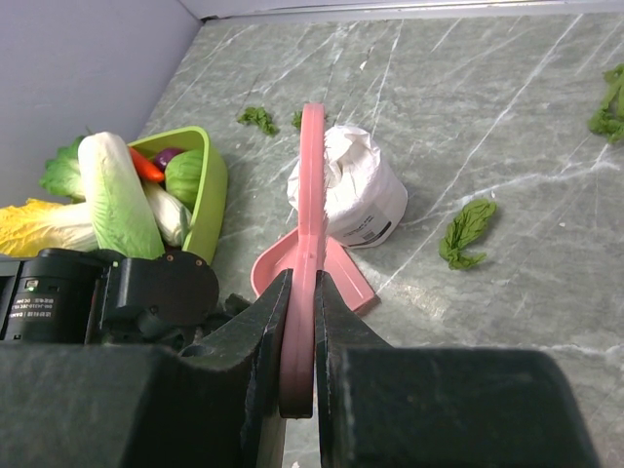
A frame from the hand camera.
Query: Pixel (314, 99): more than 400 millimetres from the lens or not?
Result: Yes.
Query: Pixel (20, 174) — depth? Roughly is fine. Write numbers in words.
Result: Seven hundred forty-five millimetres.
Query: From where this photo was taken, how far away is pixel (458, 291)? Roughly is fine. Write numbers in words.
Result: Four hundred eighteen millimetres.
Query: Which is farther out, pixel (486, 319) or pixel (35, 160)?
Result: Pixel (35, 160).
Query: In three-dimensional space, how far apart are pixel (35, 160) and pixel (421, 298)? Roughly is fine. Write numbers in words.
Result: Seven hundred eighty-seven millimetres.
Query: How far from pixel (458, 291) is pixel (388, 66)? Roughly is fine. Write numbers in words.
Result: Three hundred fifty-eight millimetres.
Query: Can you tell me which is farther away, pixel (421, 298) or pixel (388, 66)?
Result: Pixel (388, 66).
